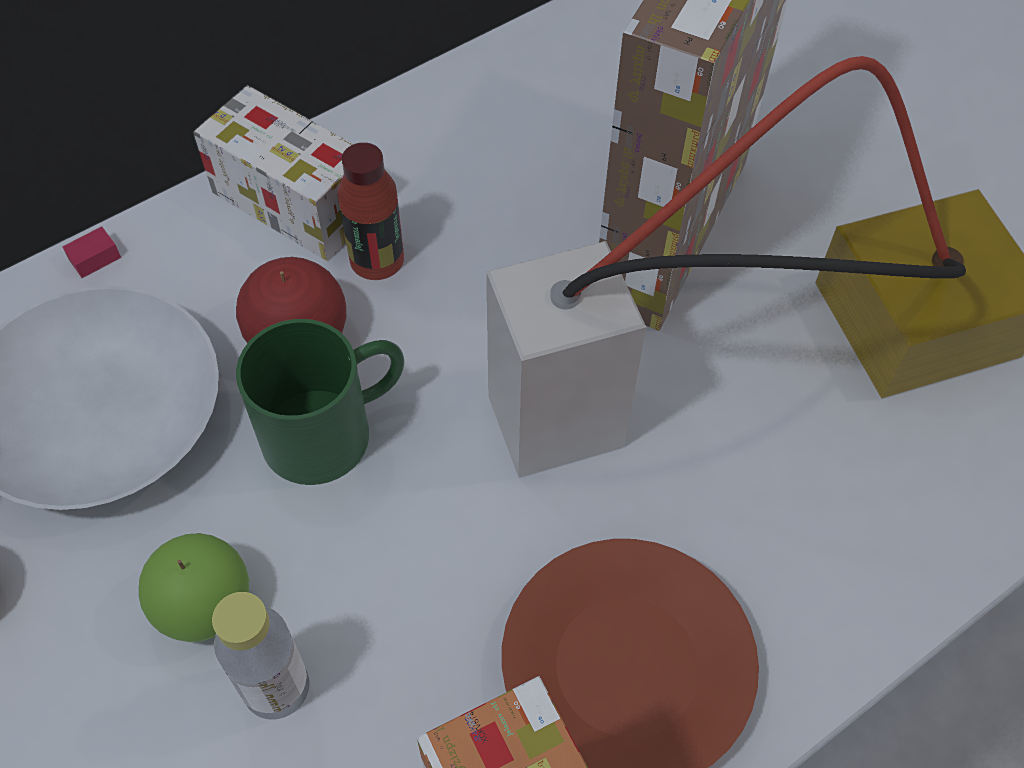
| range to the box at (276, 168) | 0.90 m. |
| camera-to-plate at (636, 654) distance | 0.78 m. |
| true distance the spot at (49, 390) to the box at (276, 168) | 0.24 m. |
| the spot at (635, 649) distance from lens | 0.78 m. |
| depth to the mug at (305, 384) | 0.87 m. |
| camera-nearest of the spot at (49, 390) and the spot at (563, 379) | The spot at (563, 379). |
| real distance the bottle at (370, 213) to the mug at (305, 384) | 0.14 m. |
